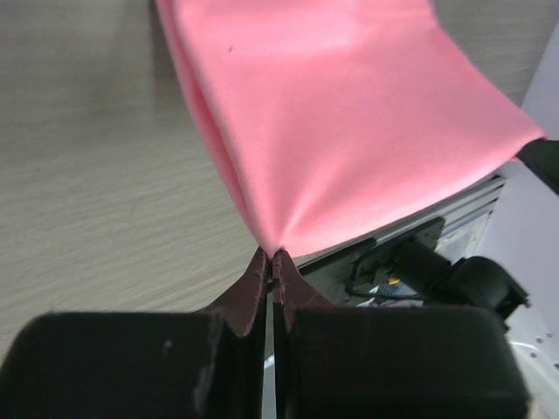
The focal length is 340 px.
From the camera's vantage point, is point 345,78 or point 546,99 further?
point 546,99

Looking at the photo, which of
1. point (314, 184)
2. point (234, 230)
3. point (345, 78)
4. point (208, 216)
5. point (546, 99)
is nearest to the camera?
point (314, 184)

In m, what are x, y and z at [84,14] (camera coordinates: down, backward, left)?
(-0.093, -0.160, 0.093)

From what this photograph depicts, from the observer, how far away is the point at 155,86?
0.640 ft

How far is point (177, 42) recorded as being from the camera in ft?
0.577

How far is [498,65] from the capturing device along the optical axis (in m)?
0.417

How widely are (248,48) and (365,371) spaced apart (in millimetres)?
198

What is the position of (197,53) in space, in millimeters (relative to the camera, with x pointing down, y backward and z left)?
(-82, -177, 43)

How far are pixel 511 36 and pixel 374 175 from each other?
1.219 ft

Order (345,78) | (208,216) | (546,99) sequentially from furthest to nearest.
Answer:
(546,99), (208,216), (345,78)

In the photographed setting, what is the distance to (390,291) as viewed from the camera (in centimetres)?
51.6

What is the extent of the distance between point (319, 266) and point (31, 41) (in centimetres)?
31.2

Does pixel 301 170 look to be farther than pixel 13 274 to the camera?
No

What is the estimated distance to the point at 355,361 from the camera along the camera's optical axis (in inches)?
1.20

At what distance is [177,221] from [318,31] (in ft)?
0.520

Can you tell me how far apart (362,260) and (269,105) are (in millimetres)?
281

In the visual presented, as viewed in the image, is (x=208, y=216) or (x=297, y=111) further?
(x=208, y=216)

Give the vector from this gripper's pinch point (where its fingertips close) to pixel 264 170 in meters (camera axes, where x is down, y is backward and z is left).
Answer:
(-0.038, -0.013, 0.004)

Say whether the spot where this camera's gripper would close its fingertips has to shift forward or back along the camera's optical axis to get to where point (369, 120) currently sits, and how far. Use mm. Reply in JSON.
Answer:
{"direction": "forward", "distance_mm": 51}

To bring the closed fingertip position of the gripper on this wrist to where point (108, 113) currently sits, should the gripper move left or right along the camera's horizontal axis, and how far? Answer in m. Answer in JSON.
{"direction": "left", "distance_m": 0.091}

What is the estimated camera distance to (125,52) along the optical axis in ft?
0.584

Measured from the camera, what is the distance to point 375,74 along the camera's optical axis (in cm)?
22.9

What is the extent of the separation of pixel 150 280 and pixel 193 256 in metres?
0.036

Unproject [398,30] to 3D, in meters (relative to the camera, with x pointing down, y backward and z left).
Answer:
(-0.134, -0.252, -0.088)

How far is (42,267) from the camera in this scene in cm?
20.4

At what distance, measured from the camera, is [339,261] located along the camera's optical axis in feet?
1.321

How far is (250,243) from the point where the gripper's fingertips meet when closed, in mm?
156
